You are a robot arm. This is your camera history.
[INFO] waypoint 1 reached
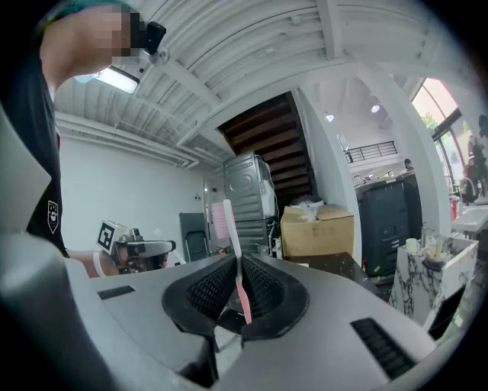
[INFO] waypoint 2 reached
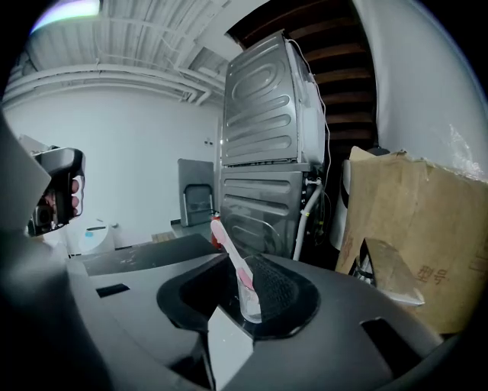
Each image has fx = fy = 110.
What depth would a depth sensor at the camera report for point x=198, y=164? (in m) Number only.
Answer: 1.82
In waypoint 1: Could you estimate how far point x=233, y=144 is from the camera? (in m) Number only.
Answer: 2.01
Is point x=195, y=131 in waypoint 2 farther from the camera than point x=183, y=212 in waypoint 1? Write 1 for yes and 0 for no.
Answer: 0
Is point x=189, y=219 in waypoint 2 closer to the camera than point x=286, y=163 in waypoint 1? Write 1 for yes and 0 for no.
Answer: 1
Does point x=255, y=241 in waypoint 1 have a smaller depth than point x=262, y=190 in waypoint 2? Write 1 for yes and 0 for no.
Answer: 0
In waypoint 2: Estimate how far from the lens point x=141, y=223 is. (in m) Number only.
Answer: 1.40
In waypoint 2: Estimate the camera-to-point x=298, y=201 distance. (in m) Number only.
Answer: 0.41
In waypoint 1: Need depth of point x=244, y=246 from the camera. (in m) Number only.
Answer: 1.28
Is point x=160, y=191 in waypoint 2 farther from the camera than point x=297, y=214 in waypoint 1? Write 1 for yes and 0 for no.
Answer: 1
